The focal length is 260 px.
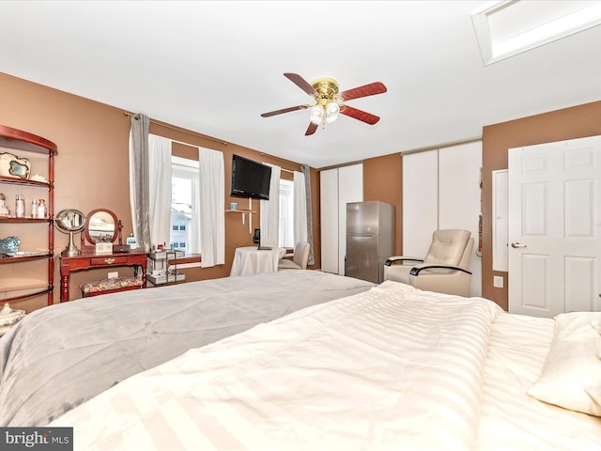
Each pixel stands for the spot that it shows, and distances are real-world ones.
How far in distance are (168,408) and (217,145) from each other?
12.9 ft

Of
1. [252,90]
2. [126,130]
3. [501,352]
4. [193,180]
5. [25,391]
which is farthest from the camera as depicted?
[193,180]

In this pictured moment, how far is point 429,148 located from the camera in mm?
4336

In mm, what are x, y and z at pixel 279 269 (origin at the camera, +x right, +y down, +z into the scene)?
(-330, 683, 4105)

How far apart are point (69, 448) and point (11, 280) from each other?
284 cm

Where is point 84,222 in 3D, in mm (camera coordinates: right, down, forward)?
(-2272, -35, 2756)

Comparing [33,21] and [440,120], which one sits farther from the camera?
[440,120]

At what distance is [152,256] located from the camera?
3.09 metres

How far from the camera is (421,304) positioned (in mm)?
1521

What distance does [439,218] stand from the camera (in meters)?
4.28

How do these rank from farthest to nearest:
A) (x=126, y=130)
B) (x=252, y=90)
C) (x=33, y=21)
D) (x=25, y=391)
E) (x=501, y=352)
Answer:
1. (x=126, y=130)
2. (x=252, y=90)
3. (x=33, y=21)
4. (x=501, y=352)
5. (x=25, y=391)

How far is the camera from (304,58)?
2.14 m

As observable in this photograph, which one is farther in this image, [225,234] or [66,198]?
[225,234]

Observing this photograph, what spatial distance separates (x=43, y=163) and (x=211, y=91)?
1.80m

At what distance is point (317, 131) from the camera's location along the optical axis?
3.75m

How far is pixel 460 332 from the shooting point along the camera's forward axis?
3.30ft

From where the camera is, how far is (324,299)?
1636 mm

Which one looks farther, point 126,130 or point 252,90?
point 126,130

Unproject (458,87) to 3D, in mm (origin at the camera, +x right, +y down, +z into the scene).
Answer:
(1561, -1357, 2590)

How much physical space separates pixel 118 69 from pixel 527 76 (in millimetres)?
3675

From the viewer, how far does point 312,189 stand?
5.91m

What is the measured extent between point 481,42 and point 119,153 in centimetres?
367

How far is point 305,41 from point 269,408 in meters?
2.25
